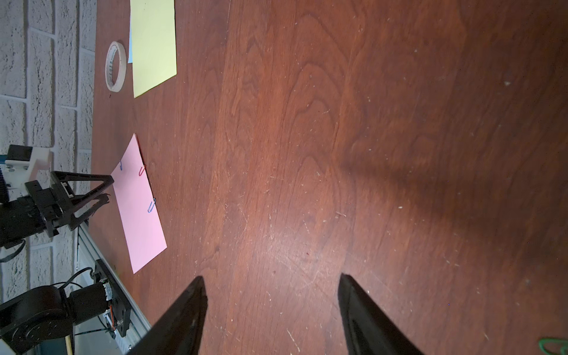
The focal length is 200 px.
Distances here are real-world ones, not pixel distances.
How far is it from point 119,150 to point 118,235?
6.64 inches

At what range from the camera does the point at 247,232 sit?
0.213 m

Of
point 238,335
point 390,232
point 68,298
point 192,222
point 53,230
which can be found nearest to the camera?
point 390,232

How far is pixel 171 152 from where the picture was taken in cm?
29.7

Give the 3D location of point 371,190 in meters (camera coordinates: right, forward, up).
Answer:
(0.070, 0.143, -0.011)

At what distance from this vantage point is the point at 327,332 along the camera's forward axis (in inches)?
6.48

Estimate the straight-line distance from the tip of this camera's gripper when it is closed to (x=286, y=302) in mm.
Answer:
110

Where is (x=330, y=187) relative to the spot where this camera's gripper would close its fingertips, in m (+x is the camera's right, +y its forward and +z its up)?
(0.044, 0.065, 0.041)

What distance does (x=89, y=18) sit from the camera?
538 mm

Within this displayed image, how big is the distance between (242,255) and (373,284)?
0.130 metres

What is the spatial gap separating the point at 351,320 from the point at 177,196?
0.888ft

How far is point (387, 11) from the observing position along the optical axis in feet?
0.442

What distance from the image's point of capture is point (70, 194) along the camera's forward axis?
0.355m

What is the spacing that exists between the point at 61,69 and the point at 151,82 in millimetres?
422

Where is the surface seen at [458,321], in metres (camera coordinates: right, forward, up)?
(0.109, 0.118, -0.081)

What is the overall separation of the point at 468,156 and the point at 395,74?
63mm

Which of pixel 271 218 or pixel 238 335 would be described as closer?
pixel 271 218

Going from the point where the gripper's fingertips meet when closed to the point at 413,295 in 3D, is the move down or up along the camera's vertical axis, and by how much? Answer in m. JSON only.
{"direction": "down", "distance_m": 0.023}

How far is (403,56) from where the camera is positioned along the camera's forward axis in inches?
5.12

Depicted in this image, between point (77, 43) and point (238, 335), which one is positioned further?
point (77, 43)

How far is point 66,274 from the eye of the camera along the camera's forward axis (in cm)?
62.9

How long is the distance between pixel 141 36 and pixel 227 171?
0.297 m

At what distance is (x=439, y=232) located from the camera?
12.2 cm

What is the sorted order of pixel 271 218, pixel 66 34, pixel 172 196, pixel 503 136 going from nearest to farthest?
pixel 503 136, pixel 271 218, pixel 172 196, pixel 66 34

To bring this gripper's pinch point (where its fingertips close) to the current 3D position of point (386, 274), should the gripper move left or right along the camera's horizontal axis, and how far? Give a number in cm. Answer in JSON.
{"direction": "right", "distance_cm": 7.8}

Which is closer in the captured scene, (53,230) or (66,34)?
(53,230)

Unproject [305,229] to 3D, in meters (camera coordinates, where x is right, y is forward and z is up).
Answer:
(0.027, 0.173, -0.045)
